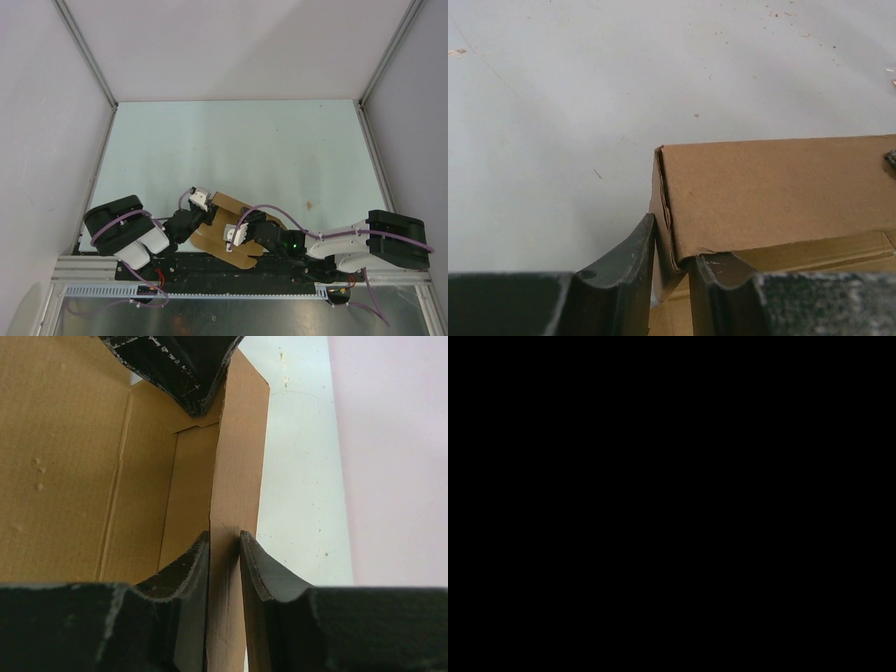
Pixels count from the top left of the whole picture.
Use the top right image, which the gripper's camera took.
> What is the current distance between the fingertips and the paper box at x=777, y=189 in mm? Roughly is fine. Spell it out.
sixty millimetres
